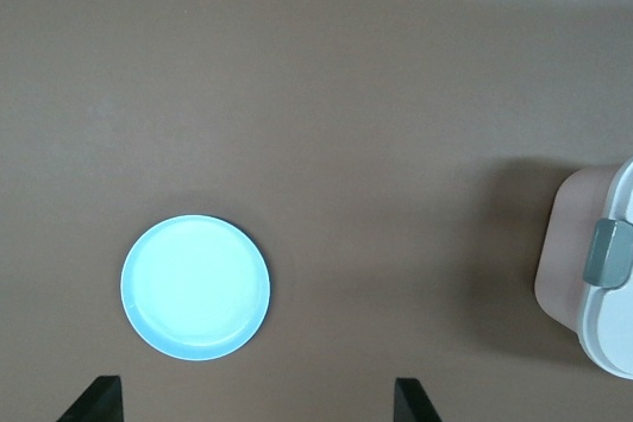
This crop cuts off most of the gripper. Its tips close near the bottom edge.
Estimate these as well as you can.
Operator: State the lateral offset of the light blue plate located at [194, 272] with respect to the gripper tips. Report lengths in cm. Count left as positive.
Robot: +10.8
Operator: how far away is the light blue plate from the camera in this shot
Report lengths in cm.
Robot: 58.9
